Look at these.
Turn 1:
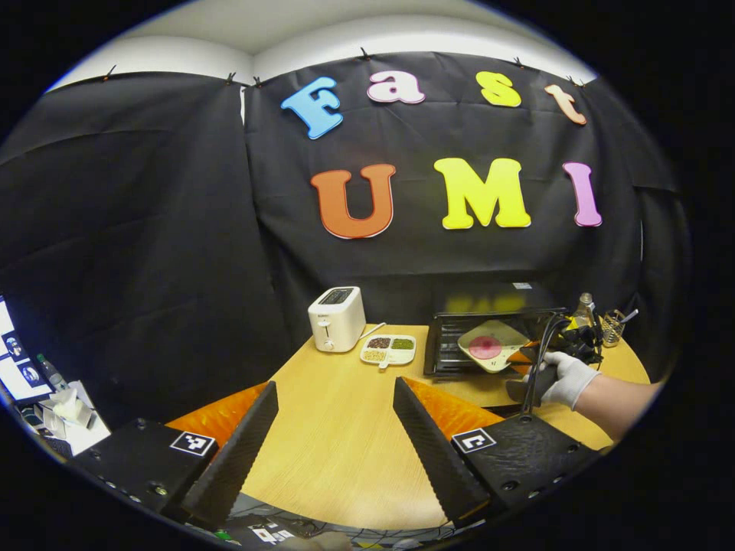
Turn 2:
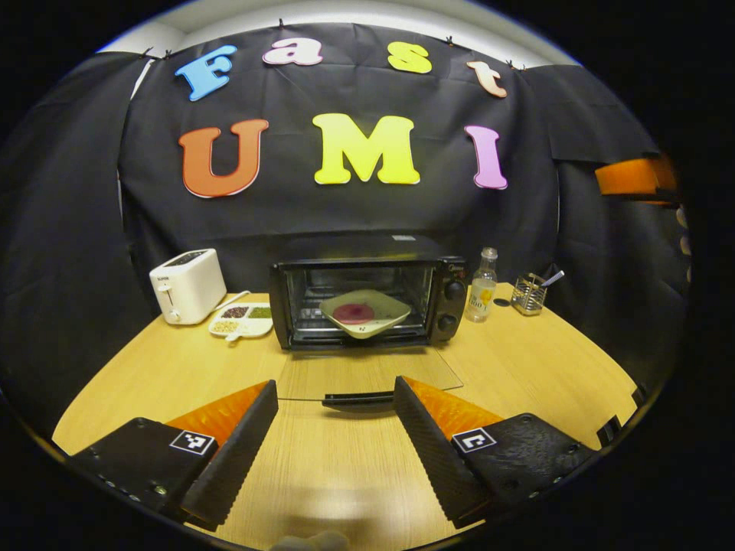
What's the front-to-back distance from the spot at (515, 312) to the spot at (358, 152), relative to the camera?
11.2 centimetres
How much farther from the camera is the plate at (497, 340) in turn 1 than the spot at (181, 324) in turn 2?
8.2 centimetres
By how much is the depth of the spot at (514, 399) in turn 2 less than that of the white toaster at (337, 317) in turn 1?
34.6 centimetres
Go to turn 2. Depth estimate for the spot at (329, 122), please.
60.6 centimetres
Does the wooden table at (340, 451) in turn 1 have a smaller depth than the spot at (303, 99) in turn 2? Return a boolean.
true
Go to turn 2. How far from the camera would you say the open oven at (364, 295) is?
49.6 centimetres
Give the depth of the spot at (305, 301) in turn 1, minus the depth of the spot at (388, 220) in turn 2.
23.0 centimetres
